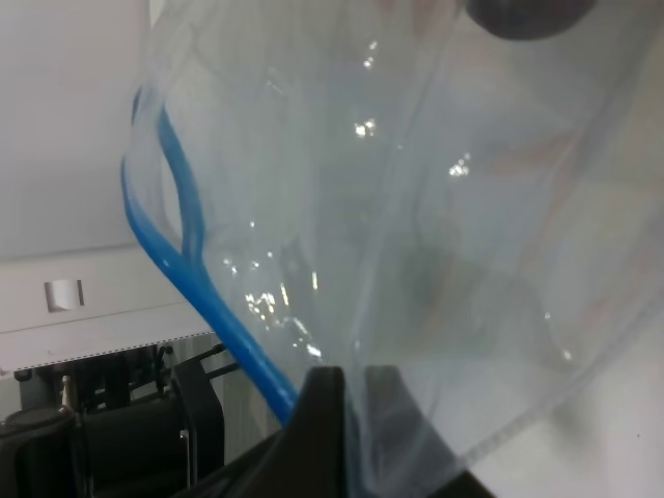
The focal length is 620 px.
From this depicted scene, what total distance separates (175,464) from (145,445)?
0.109ft

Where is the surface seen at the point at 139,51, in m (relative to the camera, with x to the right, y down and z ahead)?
(-0.249, -0.263, 0.823)

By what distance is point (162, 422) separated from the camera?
586 mm

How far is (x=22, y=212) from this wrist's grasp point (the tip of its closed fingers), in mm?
895

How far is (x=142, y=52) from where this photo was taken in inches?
32.34

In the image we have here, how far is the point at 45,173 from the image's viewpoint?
0.866 metres

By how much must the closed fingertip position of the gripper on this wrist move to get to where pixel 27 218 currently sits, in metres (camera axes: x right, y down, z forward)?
(-0.437, -0.080, 0.783)

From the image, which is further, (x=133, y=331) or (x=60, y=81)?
(x=133, y=331)

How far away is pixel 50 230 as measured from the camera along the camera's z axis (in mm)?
923

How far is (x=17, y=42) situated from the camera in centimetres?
77.1

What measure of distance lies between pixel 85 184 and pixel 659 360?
0.837 meters

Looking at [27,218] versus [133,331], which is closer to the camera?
[27,218]

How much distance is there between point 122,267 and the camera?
1.562 m

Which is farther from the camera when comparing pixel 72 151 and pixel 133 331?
pixel 133 331

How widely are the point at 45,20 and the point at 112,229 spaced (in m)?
0.306

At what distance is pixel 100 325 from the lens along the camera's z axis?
1602mm

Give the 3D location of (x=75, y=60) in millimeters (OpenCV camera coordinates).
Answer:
(-323, -244, 801)

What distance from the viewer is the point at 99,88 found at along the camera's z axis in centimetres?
82.7

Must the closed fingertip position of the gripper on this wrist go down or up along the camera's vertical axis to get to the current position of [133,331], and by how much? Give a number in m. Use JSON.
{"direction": "down", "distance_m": 0.172}

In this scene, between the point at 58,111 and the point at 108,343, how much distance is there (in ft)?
2.985

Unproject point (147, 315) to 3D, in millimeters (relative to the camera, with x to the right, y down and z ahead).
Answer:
(-475, 164, 1637)

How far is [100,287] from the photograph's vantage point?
5.156ft

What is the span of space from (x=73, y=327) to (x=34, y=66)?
0.941m

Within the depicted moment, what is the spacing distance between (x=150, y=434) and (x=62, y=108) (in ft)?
1.539
